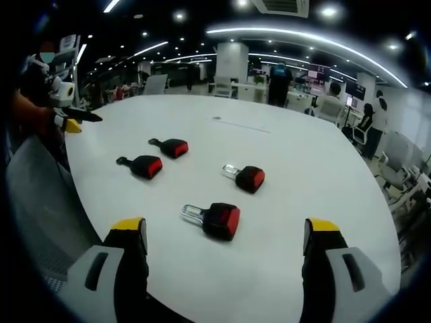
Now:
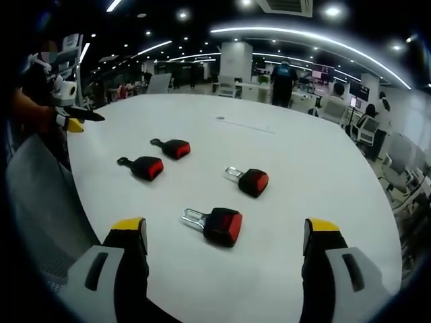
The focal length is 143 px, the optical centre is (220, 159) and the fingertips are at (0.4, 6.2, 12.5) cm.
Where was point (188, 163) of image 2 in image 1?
[186, 161]
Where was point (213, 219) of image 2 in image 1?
[211, 214]
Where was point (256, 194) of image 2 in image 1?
[253, 190]
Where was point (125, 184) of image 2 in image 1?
[124, 183]
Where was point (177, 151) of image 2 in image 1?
[175, 150]
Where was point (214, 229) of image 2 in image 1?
[212, 223]
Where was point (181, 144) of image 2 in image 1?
[179, 143]
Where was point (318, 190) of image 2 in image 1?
[314, 187]
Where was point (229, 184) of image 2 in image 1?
[226, 181]
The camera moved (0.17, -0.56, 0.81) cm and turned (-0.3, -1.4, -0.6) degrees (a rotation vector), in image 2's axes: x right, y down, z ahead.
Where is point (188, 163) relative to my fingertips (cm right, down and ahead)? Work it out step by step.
Same point in image 1: (186, 161)
Lens distortion: small
With the camera's turn undone = (186, 161) rotated by (0.3, 1.4, 0.6) degrees = (190, 160)
Disparity in y = 160 - 163 = -3 px, too small to triangulate
Depth ≈ 33.3 cm
Right of the camera ≈ -7.6 cm
Down from the camera ≈ 1.0 cm
Offset = (right, down, depth) - fingertips = (-7.6, 1.0, 33.3) - (0.4, 6.2, 12.5) = (-8.0, -5.2, 20.8) cm
Between the fingers? no
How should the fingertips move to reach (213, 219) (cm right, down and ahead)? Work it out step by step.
Same point in image 1: (211, 214)
Lens distortion: small
With the camera's turn undone = (211, 214) rotated by (0.3, 1.4, 0.6) degrees = (214, 213)
Disparity in y = 213 - 219 = -6 px, too small to triangulate
Depth ≈ 18.1 cm
Right of the camera ≈ -1.0 cm
Down from the camera ≈ 8.2 cm
Offset = (right, down, depth) - fingertips = (-1.0, 8.2, 18.1) - (0.4, 6.2, 12.5) = (-1.4, 2.0, 5.6) cm
Between the fingers? no
